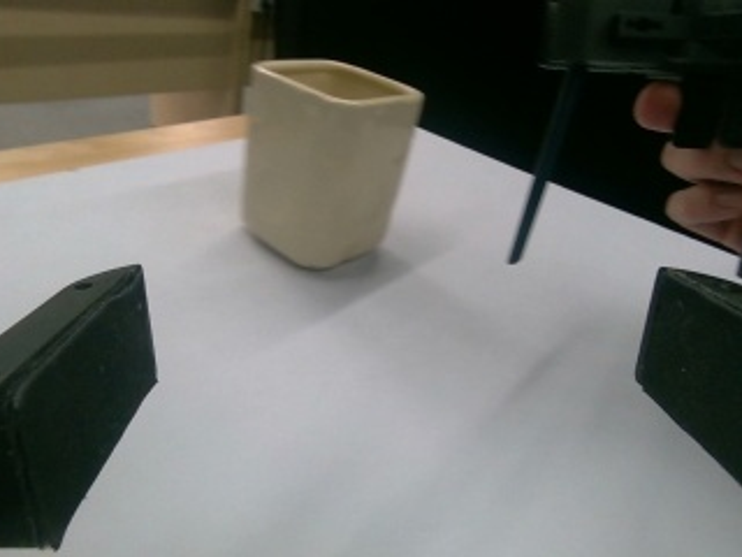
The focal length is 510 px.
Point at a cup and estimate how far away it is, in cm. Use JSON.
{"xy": [330, 112], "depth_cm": 26.0}
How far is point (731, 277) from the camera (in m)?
0.43
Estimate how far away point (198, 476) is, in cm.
19.2
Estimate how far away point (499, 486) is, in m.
0.21
